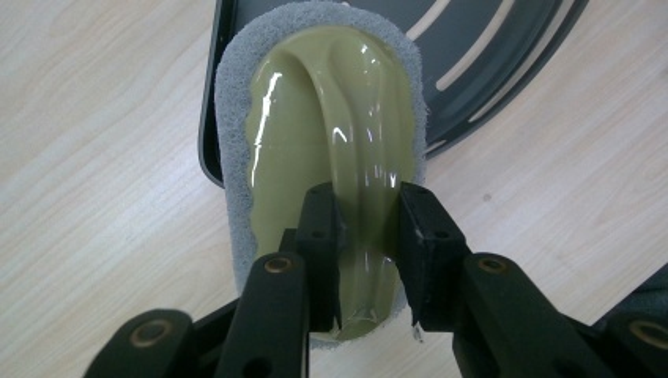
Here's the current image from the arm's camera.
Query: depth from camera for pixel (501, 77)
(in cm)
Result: It's 24.5 centimeters away.
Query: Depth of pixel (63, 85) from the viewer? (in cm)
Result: The depth is 21.8 centimeters.
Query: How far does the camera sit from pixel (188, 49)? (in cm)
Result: About 22.3 centimeters.
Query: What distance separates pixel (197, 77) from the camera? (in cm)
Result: Depth: 22.6 centimeters.
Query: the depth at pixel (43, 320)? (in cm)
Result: Approximately 23.8 centimeters.
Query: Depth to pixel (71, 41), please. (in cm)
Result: The depth is 21.4 centimeters.
